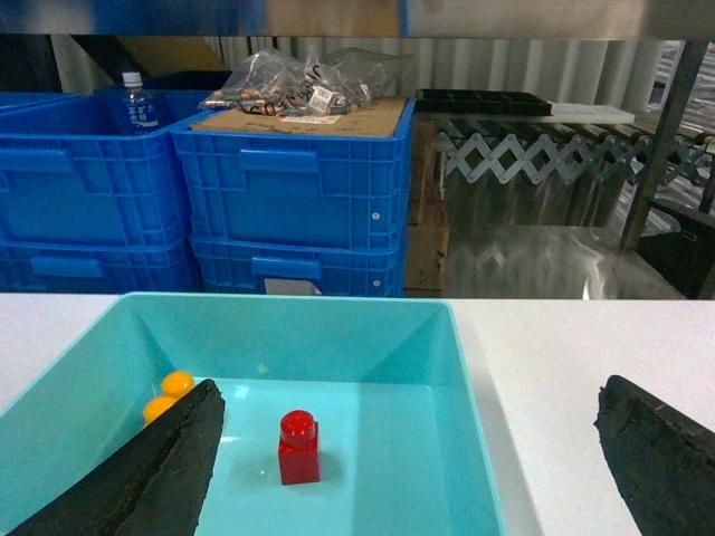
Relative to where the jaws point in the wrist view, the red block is 8 inches down.
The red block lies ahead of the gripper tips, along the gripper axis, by 6 inches.
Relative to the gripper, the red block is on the left.
